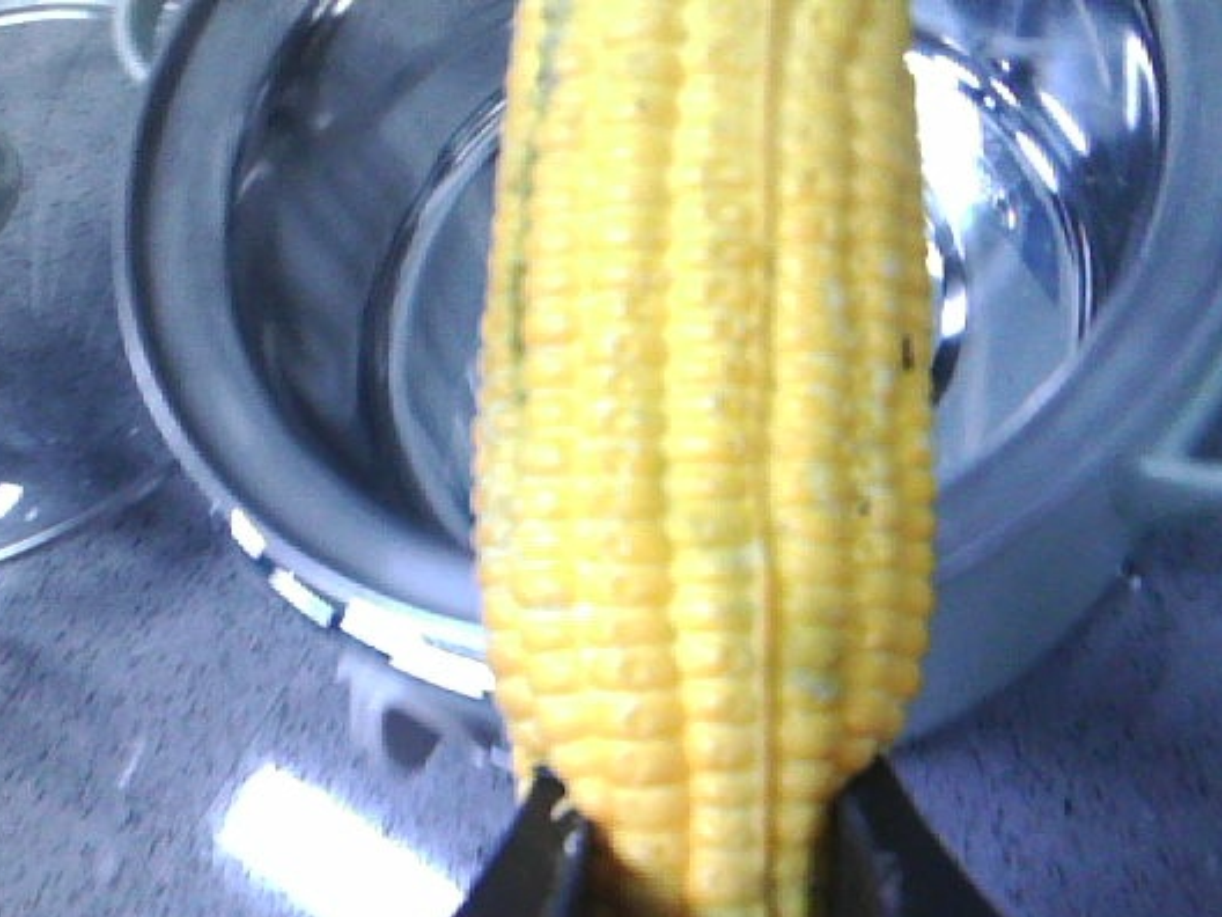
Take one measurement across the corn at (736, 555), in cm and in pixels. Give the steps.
Real size ≈ 4.3 cm
Endpoints: (480, 555), (931, 555)
Apparent size = 931 − 480 = 451 px
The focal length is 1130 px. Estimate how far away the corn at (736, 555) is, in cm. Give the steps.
Depth = focal length × real size ÷ apparent size = 1130 × 4.3 ÷ 451 = 10.8 cm
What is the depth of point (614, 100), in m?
0.10
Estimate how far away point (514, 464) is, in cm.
10.4
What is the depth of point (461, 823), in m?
0.32
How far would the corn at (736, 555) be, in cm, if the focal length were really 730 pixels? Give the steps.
Depth = focal length × real size ÷ apparent size = 730 × 4.3 ÷ 451 = 7.0 cm
